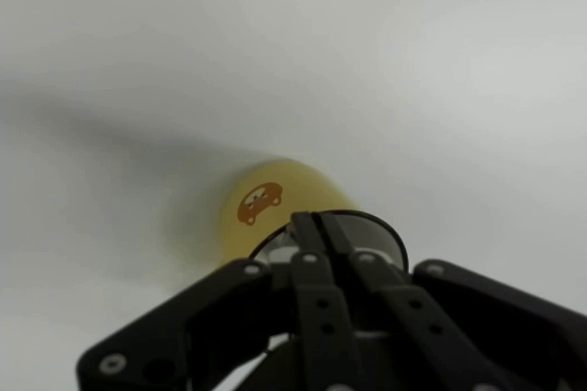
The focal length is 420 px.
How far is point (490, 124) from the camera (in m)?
0.292
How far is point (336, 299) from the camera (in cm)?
10.0
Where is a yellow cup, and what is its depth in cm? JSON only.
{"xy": [283, 187], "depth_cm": 23.4}
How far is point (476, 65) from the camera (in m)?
0.270
